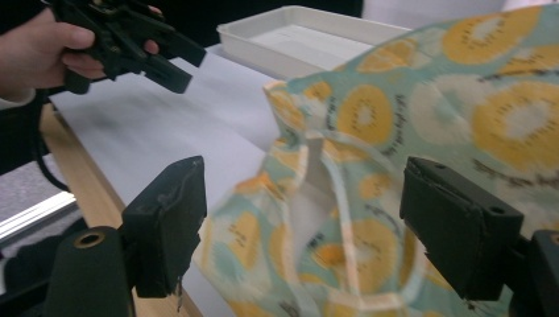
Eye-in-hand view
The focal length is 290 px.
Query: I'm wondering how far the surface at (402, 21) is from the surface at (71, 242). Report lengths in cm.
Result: Approximately 197.6 cm.
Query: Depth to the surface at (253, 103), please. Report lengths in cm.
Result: Approximately 37.6 cm.
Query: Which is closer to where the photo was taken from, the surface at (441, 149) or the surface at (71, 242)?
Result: The surface at (71, 242).
